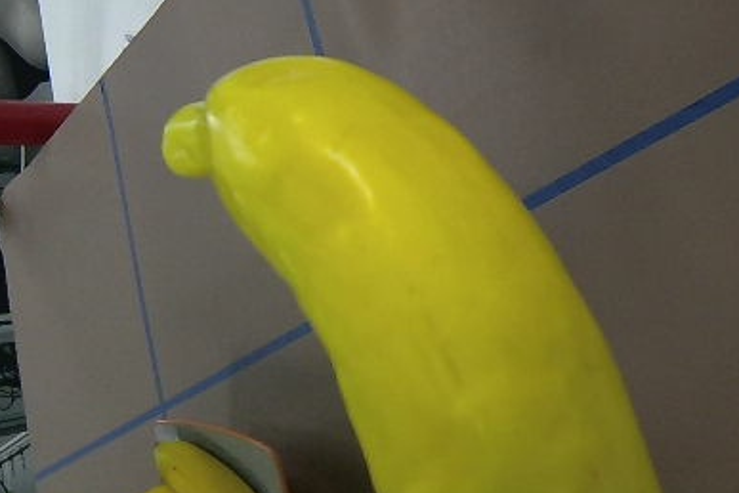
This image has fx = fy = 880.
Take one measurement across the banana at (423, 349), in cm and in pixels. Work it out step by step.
Actual size: about 4.0 cm
Edges: (343, 397), (564, 268)
Size in the image = sqrt((564 - 343)^2 + (397 - 268)^2) = 256 px
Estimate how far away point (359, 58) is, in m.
0.725
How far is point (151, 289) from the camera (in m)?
0.969
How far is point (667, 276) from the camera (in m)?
0.520
